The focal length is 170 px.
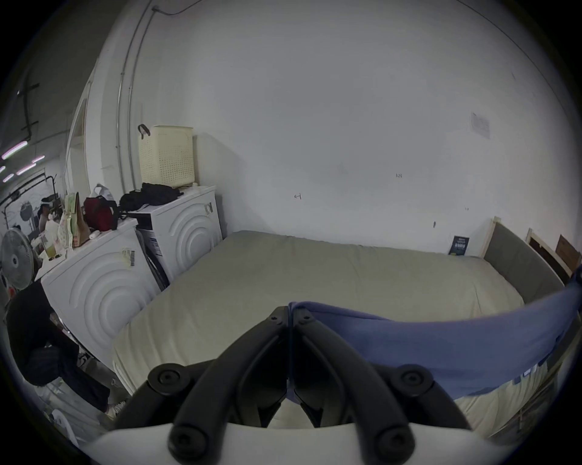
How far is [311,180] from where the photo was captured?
1.079 meters

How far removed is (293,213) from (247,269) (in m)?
0.544

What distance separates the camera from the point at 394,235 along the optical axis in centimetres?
106.2

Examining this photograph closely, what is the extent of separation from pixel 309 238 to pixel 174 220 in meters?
0.899

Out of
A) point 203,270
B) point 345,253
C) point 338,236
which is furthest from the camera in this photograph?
point 338,236

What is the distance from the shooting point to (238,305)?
0.625m

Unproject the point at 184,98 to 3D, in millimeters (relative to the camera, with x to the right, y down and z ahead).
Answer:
(-902, -1148, 976)

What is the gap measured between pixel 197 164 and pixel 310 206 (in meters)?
0.984

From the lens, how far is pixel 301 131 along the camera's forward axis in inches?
37.93

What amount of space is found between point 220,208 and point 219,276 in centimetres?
74.9

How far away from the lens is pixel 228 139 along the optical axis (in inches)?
43.08

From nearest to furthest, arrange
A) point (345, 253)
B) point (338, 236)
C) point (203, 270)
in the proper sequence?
point (203, 270) < point (345, 253) < point (338, 236)

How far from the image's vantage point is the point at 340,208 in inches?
43.26

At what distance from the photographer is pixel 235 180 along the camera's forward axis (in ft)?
3.994

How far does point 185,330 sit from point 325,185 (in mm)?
1066

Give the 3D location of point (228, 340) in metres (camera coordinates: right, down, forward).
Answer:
(-0.209, 0.357, 0.479)

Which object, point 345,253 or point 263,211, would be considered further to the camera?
point 263,211

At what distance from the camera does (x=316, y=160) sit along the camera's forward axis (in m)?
1.017

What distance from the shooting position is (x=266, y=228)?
1.318 m

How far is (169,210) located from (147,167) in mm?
472

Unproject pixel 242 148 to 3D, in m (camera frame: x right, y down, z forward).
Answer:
(-0.344, -0.606, 1.102)

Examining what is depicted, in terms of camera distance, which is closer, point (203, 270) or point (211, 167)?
point (203, 270)
